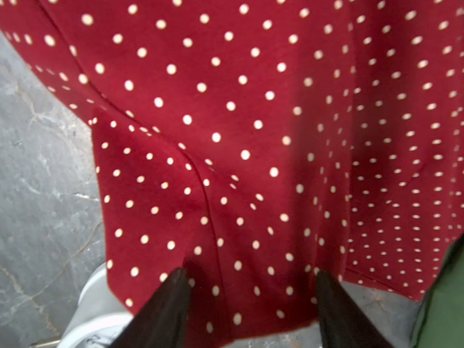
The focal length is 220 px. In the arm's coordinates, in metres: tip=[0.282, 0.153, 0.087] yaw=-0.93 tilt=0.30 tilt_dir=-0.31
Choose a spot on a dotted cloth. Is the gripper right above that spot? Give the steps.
Dotted cloth: at (300, 94)
Where the gripper would land: (255, 279)
Offset right in the image ~ 0.020 m
Offset up in the image ~ 0.071 m
Image right, in the arm's axes = (cos(yaw), sin(yaw)) = (cos(-0.93), sin(-0.93)) = (0.598, -0.802)
Image up, in the arm's axes = (-sin(yaw), cos(yaw)) = (0.802, 0.598)
Move = offset right * image right + offset up * image up = 0.020 * (0.598, -0.802) + 0.071 * (0.802, 0.598) = (0.069, 0.026) m
New position = tip + move = (0.282, 0.153) + (0.069, 0.026) = (0.351, 0.179) m
Length of the move = sqrt(0.069**2 + 0.026**2) = 0.074 m
Lined up (within 0.02 m)? 0.074 >= 0.02, so no
